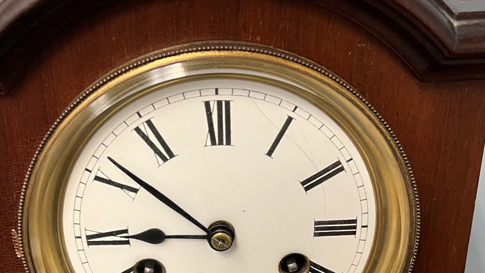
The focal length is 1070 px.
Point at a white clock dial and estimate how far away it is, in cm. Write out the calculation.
Location: (205, 187)
Opposite edges: (61, 224), (373, 207)
Span in the image = √((373 - 61)² + (224 - 207)²) = 312 px
True span ≈ 12.6 cm
Depth = focal length × true span / span in the image = 1070 × 12.6 / 312 = 43.2 cm
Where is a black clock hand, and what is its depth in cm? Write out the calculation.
Location: (160, 196)
Opposite edges: (108, 158), (207, 231)
Span in the image = √((207 - 108)² + (231 - 158)²) = 123 px
True span ≈ 4.9 cm
Depth = focal length × true span / span in the image = 1070 × 4.9 / 123 = 42.6 cm
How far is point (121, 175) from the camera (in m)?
0.423
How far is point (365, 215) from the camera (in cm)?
43.4
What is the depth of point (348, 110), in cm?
41.6
